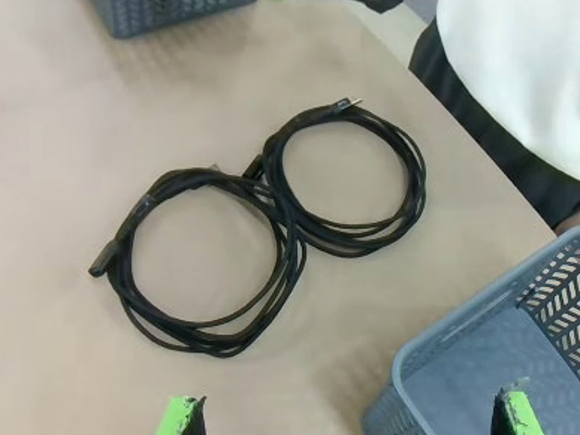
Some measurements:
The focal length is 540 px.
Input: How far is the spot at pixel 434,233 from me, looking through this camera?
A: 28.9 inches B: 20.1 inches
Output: B
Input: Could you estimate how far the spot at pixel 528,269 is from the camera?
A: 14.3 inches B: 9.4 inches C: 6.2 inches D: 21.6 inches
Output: A
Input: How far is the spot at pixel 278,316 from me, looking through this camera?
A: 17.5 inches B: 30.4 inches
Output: A
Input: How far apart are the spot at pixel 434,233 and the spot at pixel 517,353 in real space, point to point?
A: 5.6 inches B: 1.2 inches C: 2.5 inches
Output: A
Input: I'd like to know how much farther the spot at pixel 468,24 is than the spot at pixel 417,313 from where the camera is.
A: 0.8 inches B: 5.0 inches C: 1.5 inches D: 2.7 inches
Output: B
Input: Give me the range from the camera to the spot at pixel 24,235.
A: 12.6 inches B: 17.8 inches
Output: B
